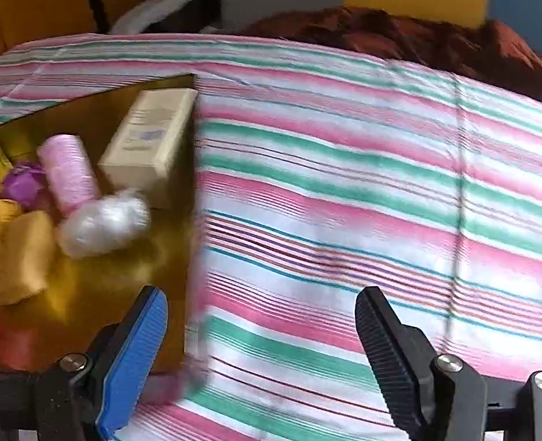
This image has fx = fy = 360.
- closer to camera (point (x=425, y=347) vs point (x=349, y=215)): point (x=425, y=347)
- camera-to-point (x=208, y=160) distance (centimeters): 31.5
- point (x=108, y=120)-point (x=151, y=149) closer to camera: point (x=151, y=149)
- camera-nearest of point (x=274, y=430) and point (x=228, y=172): point (x=274, y=430)
